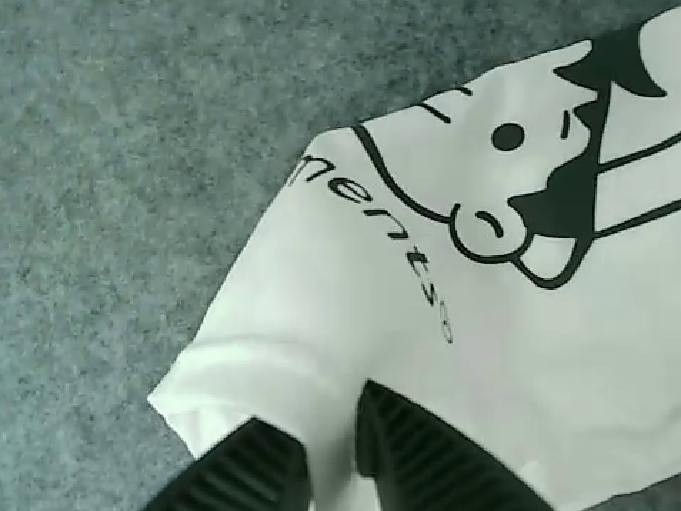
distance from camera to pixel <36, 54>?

~0.199 m.

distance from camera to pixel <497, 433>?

~0.174 m.

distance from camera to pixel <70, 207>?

~0.199 m.

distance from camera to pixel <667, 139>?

~0.169 m.

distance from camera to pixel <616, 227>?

~0.172 m.

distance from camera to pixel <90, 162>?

~0.197 m.

